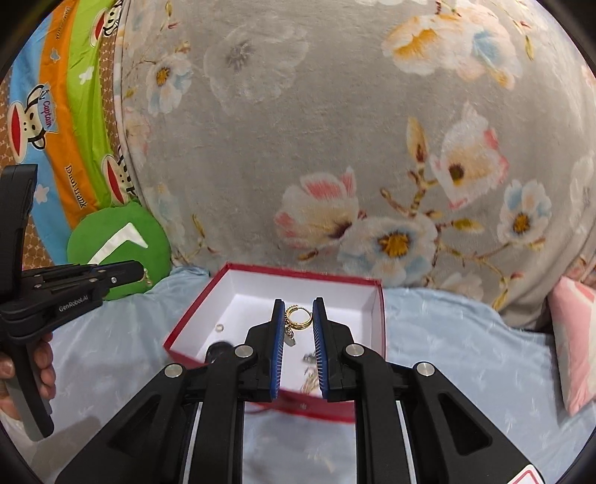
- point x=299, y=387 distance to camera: 328mm.
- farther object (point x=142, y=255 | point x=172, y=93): Point x=142, y=255.
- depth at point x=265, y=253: 563mm.
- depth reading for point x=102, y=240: 494mm.
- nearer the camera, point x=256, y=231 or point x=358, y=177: Point x=358, y=177.
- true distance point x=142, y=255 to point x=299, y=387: 561mm.
